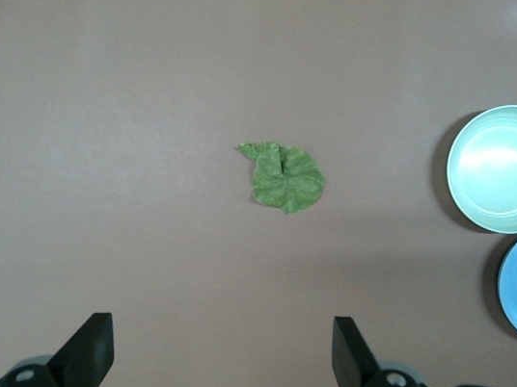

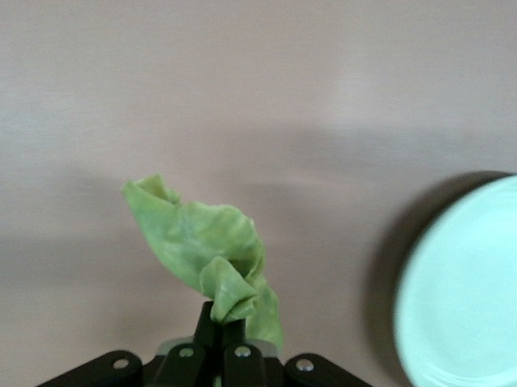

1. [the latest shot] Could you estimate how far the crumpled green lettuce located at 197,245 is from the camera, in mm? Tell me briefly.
143 millimetres or so.
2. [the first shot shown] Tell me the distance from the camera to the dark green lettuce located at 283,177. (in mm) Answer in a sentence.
I'd say 590 millimetres.
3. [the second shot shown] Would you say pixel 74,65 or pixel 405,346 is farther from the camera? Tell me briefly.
Looks like pixel 405,346.
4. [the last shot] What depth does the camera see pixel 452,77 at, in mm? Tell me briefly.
267 millimetres.
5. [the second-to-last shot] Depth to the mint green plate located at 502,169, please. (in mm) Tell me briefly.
Depth: 599 millimetres.
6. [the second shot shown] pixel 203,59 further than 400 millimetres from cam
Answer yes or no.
No.
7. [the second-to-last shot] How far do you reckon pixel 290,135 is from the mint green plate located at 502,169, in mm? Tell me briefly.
Just about 339 millimetres.
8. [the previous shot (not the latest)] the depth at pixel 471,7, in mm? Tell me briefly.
Looks like 600 millimetres.
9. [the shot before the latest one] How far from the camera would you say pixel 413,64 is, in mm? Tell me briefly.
Roughly 601 millimetres.
